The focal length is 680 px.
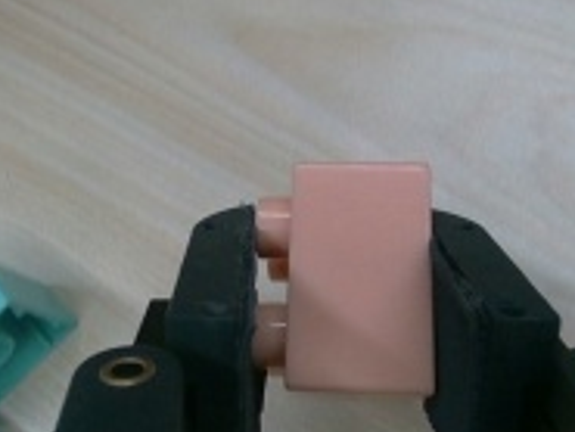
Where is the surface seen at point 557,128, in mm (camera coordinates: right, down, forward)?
(61, -20, 153)

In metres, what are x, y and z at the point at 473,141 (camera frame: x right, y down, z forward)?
(0.042, -0.017, 0.154)

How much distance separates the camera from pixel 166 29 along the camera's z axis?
17.2 cm

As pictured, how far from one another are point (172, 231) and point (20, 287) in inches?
1.40

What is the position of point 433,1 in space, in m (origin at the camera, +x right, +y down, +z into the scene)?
(0.036, -0.052, 0.166)

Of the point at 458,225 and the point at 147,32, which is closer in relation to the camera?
the point at 458,225

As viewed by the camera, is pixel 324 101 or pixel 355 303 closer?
pixel 355 303

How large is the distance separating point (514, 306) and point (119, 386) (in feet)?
0.142

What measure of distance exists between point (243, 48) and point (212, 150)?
0.028 m

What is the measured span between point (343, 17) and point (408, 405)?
9.3 cm

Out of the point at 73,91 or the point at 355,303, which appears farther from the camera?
the point at 73,91

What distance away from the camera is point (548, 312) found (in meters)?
0.074

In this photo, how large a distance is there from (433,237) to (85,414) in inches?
2.07

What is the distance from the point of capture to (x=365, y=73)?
0.532 ft

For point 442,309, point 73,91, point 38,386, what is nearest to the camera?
point 442,309

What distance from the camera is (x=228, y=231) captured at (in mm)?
94

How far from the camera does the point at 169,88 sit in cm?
16.7

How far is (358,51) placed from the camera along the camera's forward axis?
164 mm

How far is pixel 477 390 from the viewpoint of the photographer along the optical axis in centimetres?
7.5

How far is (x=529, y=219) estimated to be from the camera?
5.81 inches

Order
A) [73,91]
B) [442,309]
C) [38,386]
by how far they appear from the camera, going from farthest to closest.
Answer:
[73,91], [38,386], [442,309]

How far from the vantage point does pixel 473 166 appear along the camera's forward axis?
15.2 cm
